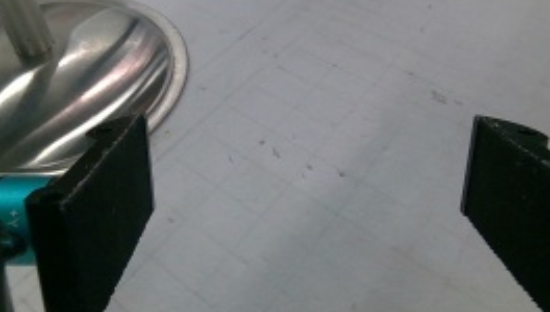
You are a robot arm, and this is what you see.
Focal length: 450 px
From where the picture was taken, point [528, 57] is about 0.26 meters away.
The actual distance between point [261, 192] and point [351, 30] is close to 0.13 meters.
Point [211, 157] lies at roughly 0.21 meters from the camera.
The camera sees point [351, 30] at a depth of 0.27 meters.
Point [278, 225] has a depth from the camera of 0.19 meters.
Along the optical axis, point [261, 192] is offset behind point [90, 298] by 0.12 meters.
